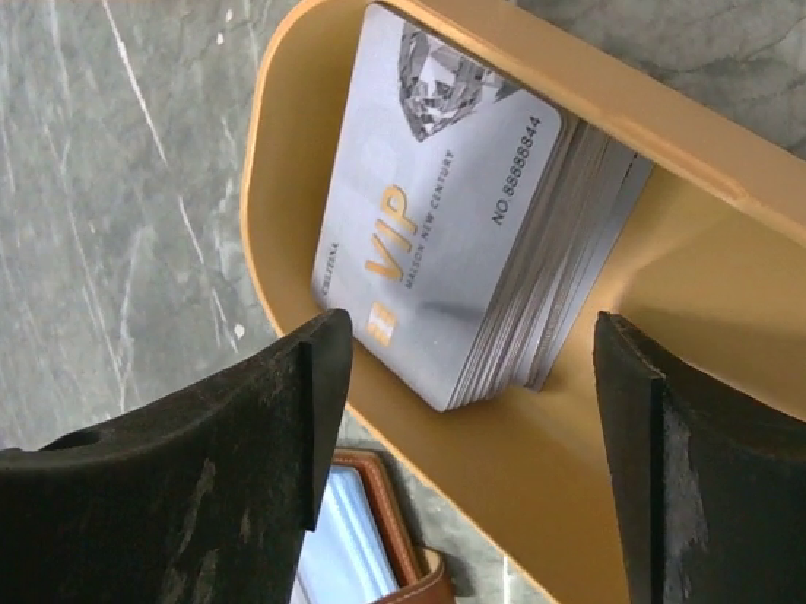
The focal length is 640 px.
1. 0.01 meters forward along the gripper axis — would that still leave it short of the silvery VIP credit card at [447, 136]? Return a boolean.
True
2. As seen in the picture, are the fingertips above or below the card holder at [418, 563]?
Above
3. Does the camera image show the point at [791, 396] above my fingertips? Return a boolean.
False
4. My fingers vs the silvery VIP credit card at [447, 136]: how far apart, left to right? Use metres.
0.005 to the left
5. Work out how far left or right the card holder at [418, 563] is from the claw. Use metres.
0.024 to the left
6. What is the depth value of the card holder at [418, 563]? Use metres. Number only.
0.241
